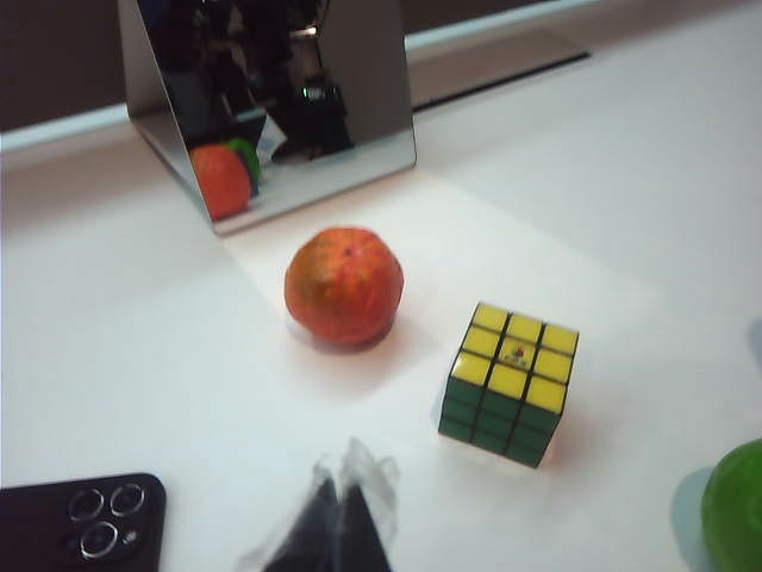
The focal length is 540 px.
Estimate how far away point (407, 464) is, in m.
0.30
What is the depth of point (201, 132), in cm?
38.4
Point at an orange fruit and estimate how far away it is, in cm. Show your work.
Location: (342, 287)
Endpoints: (339, 347), (348, 227)
Size in the image = sqrt((348 - 339)^2 + (347 - 227)^2) = 120 px
Actual size: about 7.5 cm
Distance = focal length * actual size / size in the image = 540 * 7.5 / 120 = 33.8 cm
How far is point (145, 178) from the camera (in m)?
0.47
